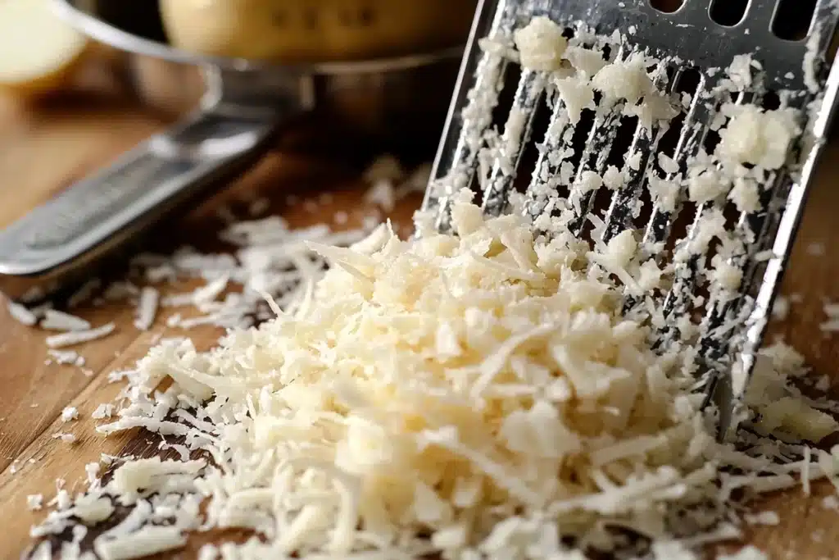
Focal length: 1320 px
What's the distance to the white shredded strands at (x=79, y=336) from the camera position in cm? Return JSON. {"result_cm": 25.9}
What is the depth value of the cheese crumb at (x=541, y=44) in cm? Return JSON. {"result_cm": 24.0}
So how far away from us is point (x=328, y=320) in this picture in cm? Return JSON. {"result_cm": 23.5}
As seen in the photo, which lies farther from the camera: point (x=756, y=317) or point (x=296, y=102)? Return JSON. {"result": "point (x=296, y=102)"}
